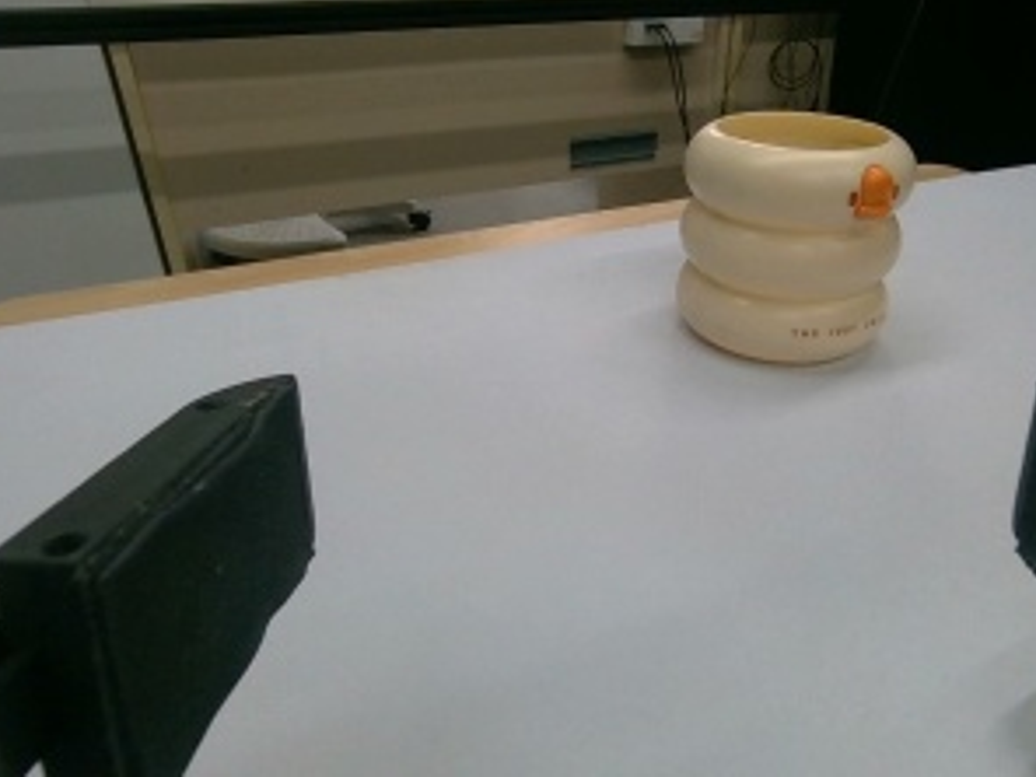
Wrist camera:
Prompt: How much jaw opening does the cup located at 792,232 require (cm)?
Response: Something like 9.5 cm.

